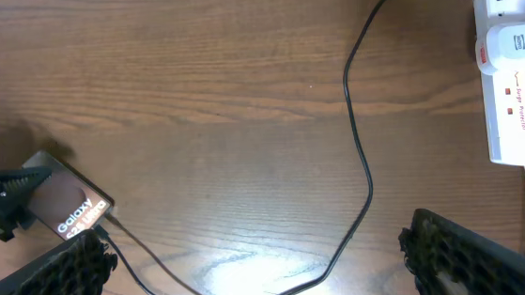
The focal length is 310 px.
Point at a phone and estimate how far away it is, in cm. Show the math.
Location: (70, 205)
Edges: (40, 219), (77, 173)
Size in pixels = √((77 - 40)² + (219 - 173)²) = 59 px
True size ≈ 9.5 cm
Depth = focal length · true size / size in pixels = 310 · 9.5 / 59 = 49.9 cm
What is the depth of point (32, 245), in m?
0.493
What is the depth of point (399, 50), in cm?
39.0
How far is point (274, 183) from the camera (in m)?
0.412
